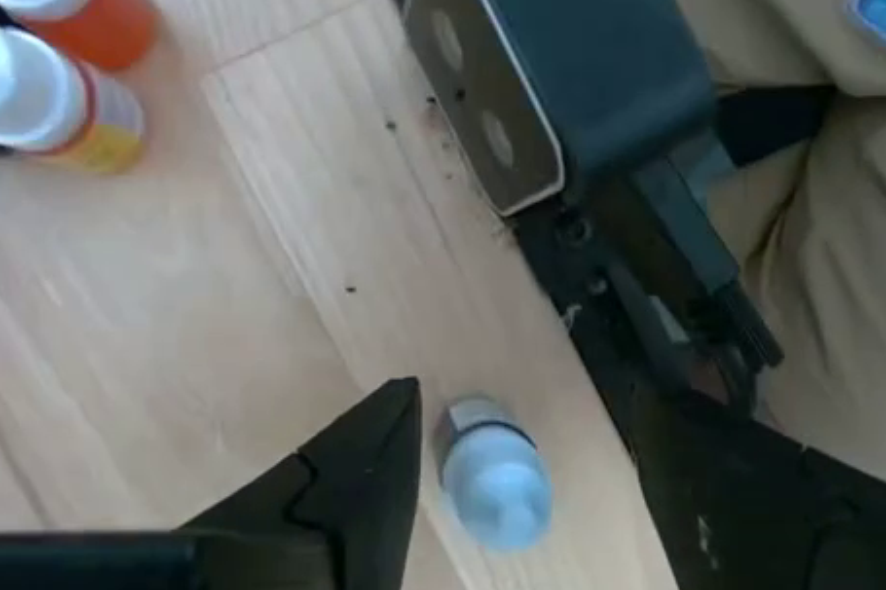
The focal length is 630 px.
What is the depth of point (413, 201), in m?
0.128
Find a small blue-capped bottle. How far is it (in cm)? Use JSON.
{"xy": [493, 478], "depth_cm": 9.1}
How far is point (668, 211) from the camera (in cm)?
9.0
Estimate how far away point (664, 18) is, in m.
0.077
